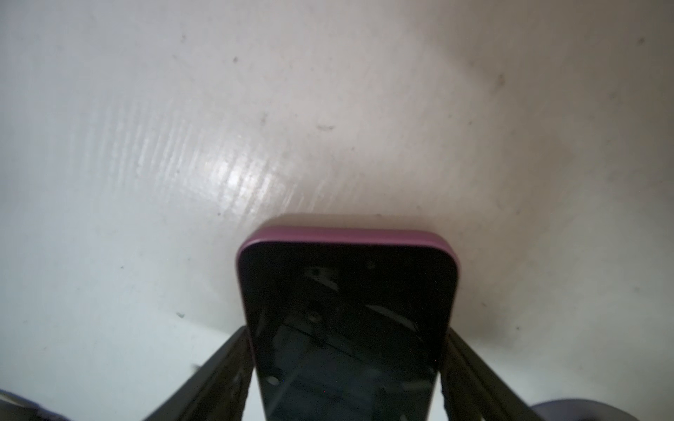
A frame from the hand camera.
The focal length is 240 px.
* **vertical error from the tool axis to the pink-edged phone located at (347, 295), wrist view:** up by 30 mm
